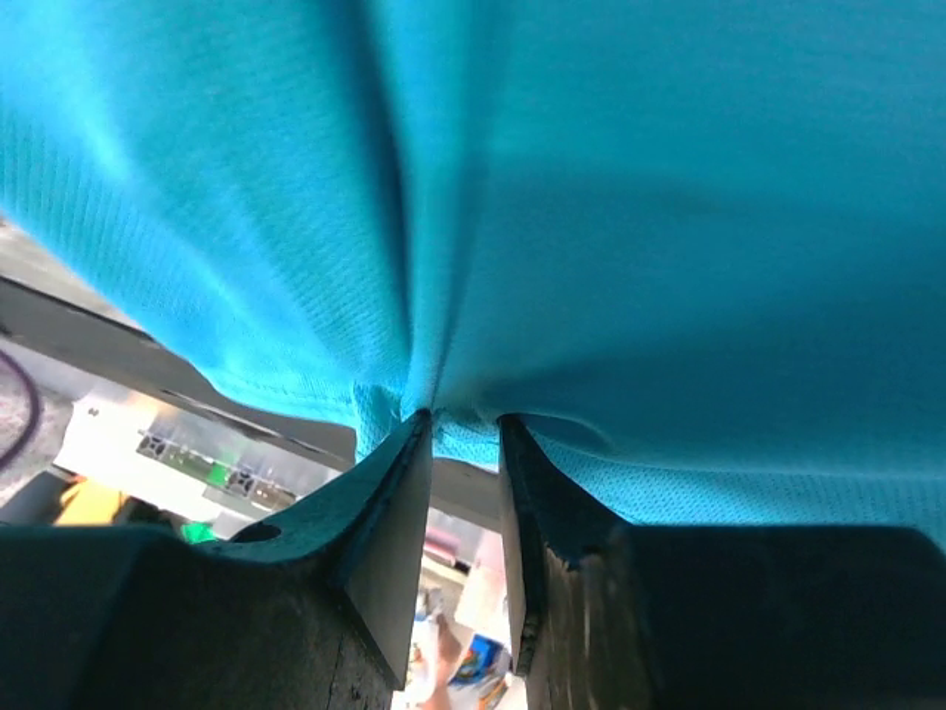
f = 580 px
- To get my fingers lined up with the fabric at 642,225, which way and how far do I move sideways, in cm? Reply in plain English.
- The lateral offset of the fabric at 642,225 from the gripper fingertips is 3.1cm right.
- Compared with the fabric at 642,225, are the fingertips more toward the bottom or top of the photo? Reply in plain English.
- The fingertips are nearer the bottom of the photo than the fabric at 642,225.
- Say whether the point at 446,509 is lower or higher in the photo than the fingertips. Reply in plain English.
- In the photo, the point at 446,509 appears lower than the fingertips.
